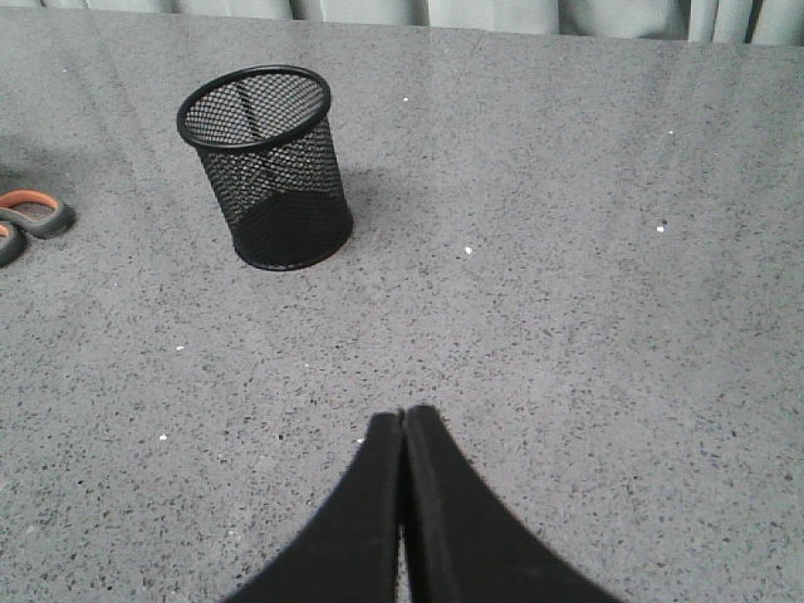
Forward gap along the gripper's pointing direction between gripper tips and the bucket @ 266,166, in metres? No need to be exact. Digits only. 0.24
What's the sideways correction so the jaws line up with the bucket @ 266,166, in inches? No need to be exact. left by 3
